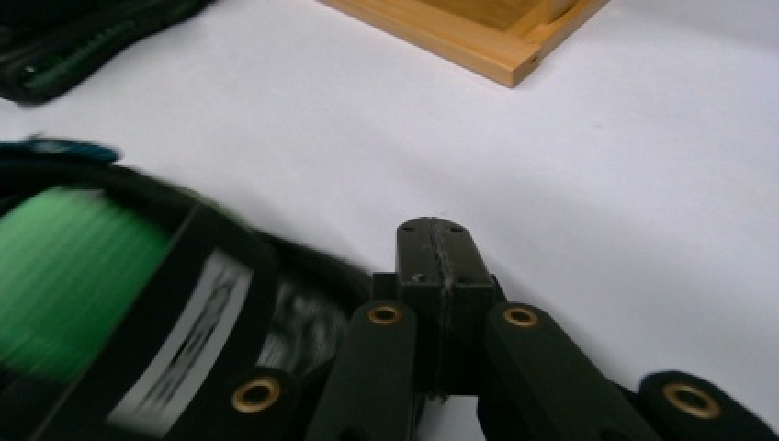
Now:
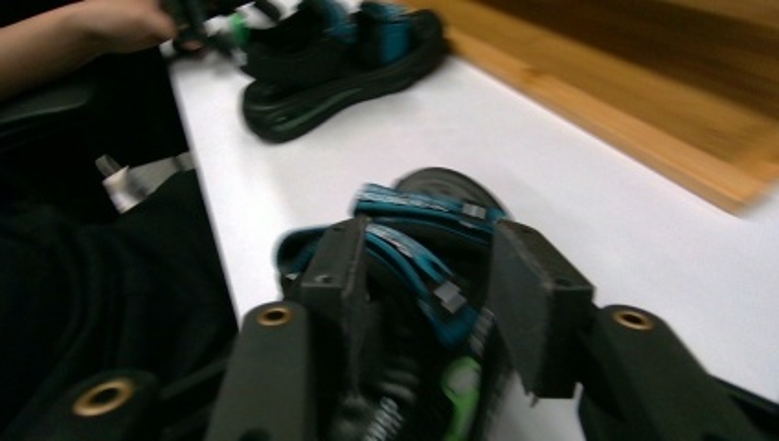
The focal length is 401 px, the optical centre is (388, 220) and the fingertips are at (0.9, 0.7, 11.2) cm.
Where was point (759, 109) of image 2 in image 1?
out of view
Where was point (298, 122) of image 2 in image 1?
[56, 73]
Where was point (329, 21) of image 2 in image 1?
out of view
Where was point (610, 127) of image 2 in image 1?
[394, 16]
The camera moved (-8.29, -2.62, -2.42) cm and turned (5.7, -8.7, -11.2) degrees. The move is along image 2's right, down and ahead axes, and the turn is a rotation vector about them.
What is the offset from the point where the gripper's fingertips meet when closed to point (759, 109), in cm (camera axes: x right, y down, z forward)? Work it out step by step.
In image 1: out of view, so can't triangulate
Estimated depth ≈ 23.6 cm
Right of the camera ≈ 22.0 cm
Down from the camera ≈ -6.6 cm
From the fingertips = (right, down, depth) - fingertips = (22.0, -6.6, 23.6) - (0.9, 0.7, 11.2) = (21.1, -7.3, 12.4) cm
If I closed now, would that point be between the fingertips? no
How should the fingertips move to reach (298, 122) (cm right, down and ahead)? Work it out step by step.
In image 1: (56, 73)
Lens distortion: small
Without the rotation = (56, 73) rotated by (-5.7, 8.7, 11.2) degrees = (182, 81)
Parallax in x = 182 - 298 = -116 px
Pixels from centre = 182 - 388 = -206 px
Depth = (focal length * move right - pixels from centre * move ahead) / parallax = (401 * (-8.29) - (-206) * (-2.42)) / (-116) = (-3324.29 - 498.52) / (-116) = -3822.81 / (-116) = 33.0 cm
Right of the camera = (x - centre x) * depth / focal length = (298 - 388) * 33.0 / 401 = -7.4 cm
Down from the camera = (y - centre y) * depth / focal length = (122 - 220) * 33.0 / 401 = -8.1 cm
From the fingertips = (right, down, depth) - fingertips = (-7.4, -8.1, 33.0) - (0.9, 0.7, 11.2) = (-8.3, -8.8, 21.8) cm
If I closed now, would that point be between the fingertips? no
